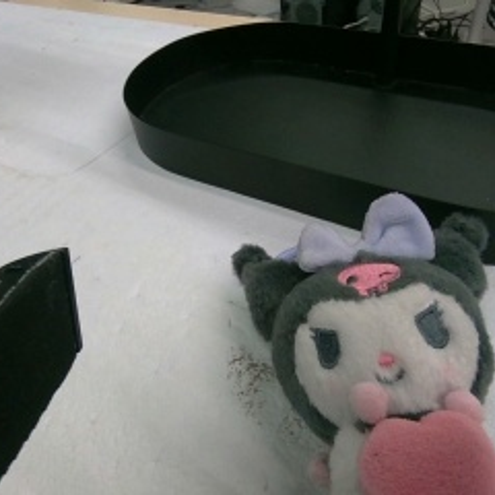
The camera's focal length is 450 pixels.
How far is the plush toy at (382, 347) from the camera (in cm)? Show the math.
Real size ≈ 6.0 cm
Opposite edges: (272, 354), (488, 341)
Size in the image = sqrt((488 - 272)^2 + (354 - 341)^2) = 216 px
Depth = focal length * real size / size in the image = 450 * 6.0 / 216 = 12.5 cm
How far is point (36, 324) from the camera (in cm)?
7.6
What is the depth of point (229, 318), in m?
0.188
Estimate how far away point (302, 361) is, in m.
0.125
